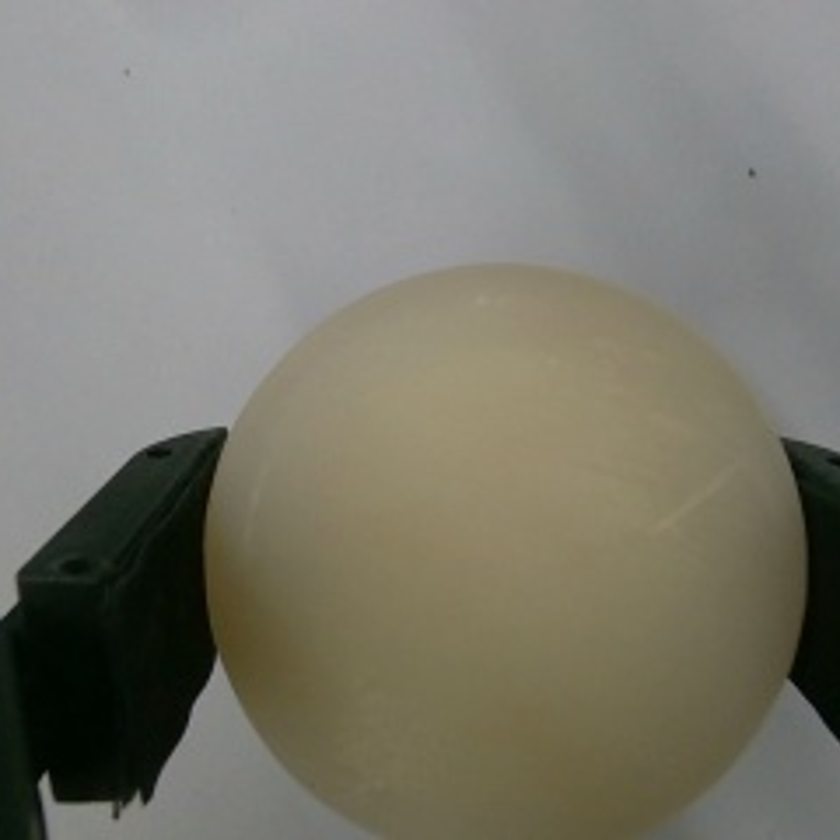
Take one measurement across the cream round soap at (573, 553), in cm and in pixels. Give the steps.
Actual size ≈ 6.4 cm
Opposite edges: (208, 553), (803, 553)
Size in pixels = 803 - 208 = 595 px
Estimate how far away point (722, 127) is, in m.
0.16
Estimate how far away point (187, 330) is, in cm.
16.5
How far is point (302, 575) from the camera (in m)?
0.08
